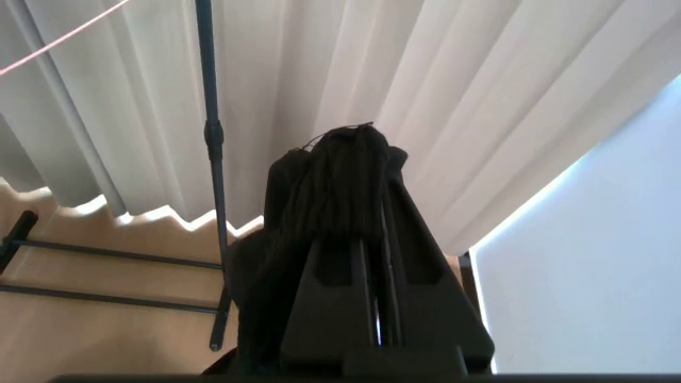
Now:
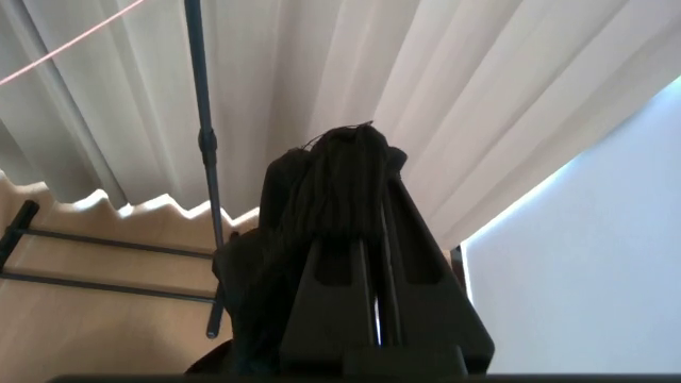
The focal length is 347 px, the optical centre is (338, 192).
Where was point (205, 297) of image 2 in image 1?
[208, 307]
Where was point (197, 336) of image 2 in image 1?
[199, 348]
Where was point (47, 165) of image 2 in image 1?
[47, 169]
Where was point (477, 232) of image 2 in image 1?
[484, 237]
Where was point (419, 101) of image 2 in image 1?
[426, 99]
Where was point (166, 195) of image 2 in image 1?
[167, 206]
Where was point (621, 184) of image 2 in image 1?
[635, 178]
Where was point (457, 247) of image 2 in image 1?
[465, 253]
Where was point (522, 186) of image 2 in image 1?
[531, 187]
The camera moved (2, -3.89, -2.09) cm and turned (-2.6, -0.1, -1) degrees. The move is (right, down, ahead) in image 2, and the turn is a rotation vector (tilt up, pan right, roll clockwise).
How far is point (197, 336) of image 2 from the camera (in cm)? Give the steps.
Same point in image 1: (199, 348)
Lens distortion: small
Without the rotation = (199, 348) rotated by (2.6, 0.1, 1) degrees = (200, 327)
Parallax in y = 327 − 336 = -9 px, too small to triangulate
Depth by eye ≈ 119.4 cm
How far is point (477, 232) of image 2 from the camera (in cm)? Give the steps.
Same point in image 1: (484, 237)
Lens distortion: small
Without the rotation = (484, 237) rotated by (2.6, 0.1, 1) degrees = (483, 224)
Parallax in y = 224 − 232 = -8 px, too small to triangulate
Depth by eye ≈ 145.1 cm
